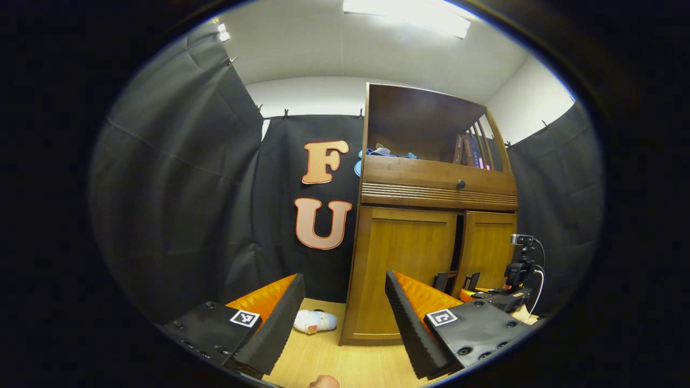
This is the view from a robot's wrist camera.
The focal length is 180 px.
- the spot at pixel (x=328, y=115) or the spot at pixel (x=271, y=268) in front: the spot at pixel (x=271, y=268)
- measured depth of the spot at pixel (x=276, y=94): 169.6 centimeters
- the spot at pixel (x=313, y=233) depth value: 94.1 centimeters
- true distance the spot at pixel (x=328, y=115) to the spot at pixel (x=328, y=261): 115.3 centimeters
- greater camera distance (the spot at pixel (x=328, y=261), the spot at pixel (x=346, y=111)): the spot at pixel (x=346, y=111)
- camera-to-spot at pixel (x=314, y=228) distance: 94.5 centimeters
